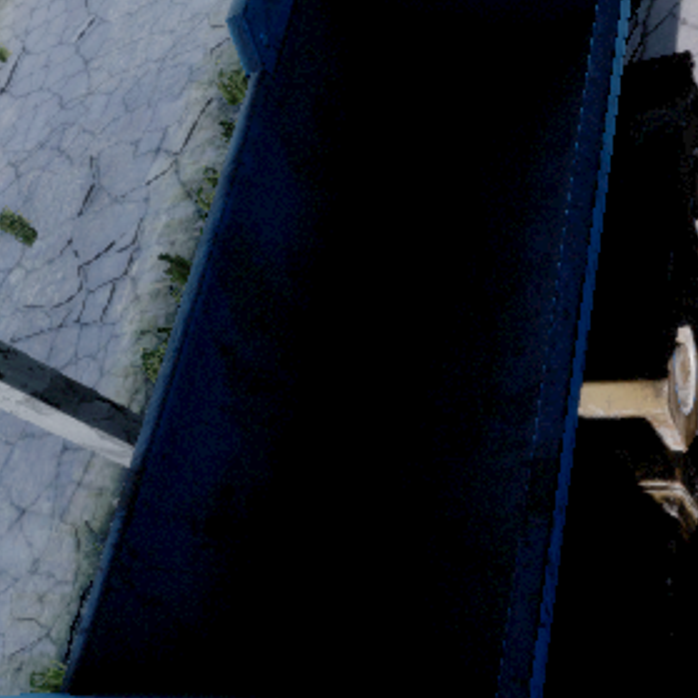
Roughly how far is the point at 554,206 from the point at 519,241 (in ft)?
1.13

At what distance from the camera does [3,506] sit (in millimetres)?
10963

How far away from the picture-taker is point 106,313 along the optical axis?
11.7 meters

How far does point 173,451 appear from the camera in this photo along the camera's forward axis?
5.21 meters

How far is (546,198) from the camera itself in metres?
5.86

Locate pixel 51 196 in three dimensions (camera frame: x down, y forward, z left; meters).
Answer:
(-2.16, 14.01, 4.43)

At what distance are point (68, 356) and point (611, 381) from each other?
8408mm

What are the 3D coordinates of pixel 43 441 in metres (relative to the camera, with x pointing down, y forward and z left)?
(1.33, 11.16, 3.84)

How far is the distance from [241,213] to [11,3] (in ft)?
49.6

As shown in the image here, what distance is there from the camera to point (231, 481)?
5427 mm

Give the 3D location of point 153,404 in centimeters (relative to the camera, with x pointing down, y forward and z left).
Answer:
(39, 527, 116)

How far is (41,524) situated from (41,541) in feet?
0.81

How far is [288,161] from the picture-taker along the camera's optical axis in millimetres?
6402

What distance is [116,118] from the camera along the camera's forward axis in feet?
46.4

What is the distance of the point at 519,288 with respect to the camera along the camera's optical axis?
561 centimetres

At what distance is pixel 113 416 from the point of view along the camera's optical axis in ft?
24.3

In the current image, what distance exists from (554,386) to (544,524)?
68 cm

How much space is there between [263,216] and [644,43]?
495cm
